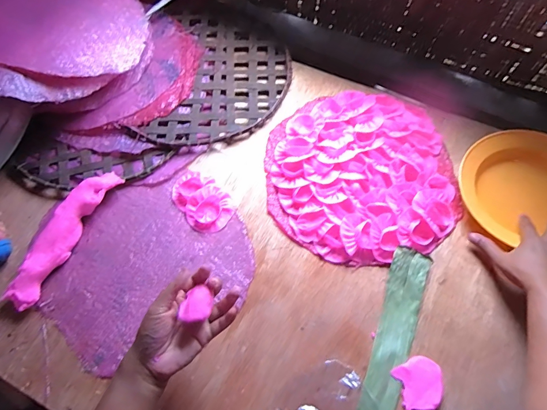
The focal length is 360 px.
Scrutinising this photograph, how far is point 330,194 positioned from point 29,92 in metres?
0.517

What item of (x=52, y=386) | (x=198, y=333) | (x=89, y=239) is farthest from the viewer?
(x=89, y=239)

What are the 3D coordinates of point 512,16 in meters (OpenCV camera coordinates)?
(0.419, -0.333, 0.667)

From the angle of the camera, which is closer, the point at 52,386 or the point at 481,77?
the point at 52,386

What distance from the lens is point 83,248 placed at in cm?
58.1

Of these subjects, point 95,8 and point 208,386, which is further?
point 95,8

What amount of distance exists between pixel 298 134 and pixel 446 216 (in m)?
0.288

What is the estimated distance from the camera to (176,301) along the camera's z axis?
0.431m

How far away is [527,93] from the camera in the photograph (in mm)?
766

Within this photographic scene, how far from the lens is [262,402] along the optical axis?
496 mm

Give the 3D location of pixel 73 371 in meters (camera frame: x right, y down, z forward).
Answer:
(-0.285, 0.236, 0.499)

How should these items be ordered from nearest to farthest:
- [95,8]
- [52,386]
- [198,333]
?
1. [198,333]
2. [52,386]
3. [95,8]

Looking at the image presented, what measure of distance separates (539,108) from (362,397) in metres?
0.661

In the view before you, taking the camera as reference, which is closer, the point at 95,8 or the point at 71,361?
the point at 71,361

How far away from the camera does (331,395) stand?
50.5 cm

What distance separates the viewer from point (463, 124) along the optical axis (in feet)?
2.302

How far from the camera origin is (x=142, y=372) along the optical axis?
15.95 inches

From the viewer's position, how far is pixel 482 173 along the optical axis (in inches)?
25.55

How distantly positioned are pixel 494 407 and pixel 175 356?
42.4cm

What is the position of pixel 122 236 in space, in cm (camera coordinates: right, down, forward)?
(-25.2, 5.3, 58.9)

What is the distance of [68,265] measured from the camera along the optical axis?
566mm

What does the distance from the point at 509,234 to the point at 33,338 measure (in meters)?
0.741

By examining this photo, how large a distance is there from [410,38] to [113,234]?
724 millimetres
